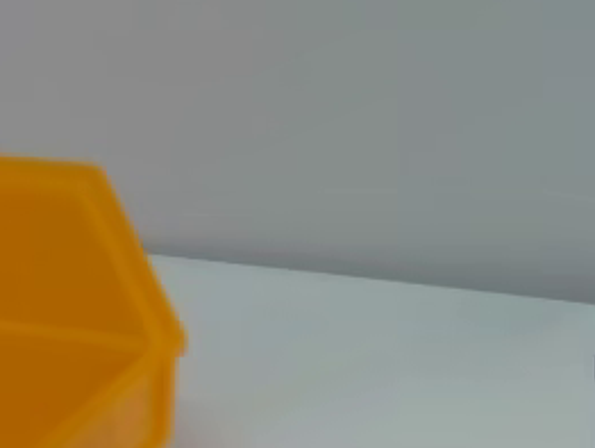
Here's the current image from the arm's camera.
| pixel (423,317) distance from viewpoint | 72.4 centimeters |
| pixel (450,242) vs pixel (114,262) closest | pixel (114,262) |
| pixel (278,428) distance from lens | 57.5 centimeters |
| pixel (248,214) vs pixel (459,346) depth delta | 14.4 centimeters |
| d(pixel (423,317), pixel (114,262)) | 27.8 centimeters |
